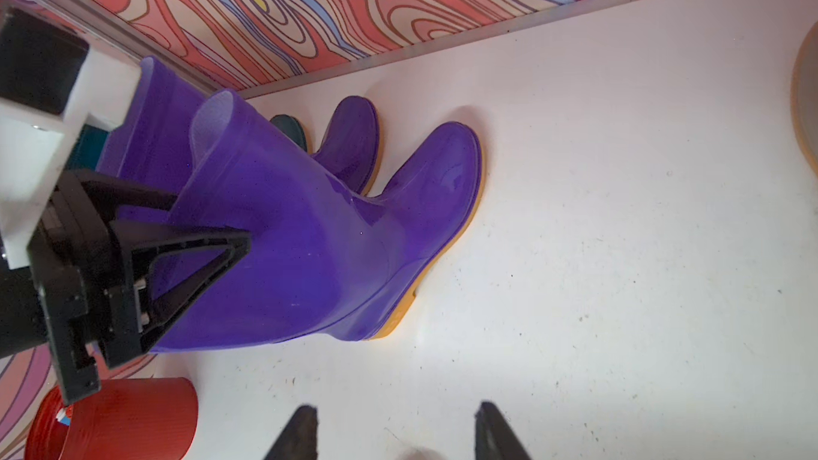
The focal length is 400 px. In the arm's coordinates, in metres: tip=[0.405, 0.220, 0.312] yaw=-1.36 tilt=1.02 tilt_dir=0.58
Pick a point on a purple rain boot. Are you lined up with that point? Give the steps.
Purple rain boot: at (343, 253)
Where the gripper would land, going straight down: (585, 413)
Gap right in the image: about -0.139 m
Gap up in the image: about 0.105 m
Image right, in the arm's axes = (cos(yaw), sin(yaw)) = (cos(-1.36), sin(-1.36)) = (0.209, -0.978)
Image up, in the arm's axes = (-sin(yaw), cos(yaw)) = (0.978, 0.209)
Move = gap right * image right + gap up * image up = -0.139 * (0.209, -0.978) + 0.105 * (0.978, 0.209) = (0.074, 0.158) m
New position = tip + move = (0.405, 0.220) + (0.074, 0.158) = (0.479, 0.378) m
Length of the move = sqrt(0.074^2 + 0.158^2) = 0.174 m
Lined up (within 0.02 m)? 0.174 >= 0.02, so no
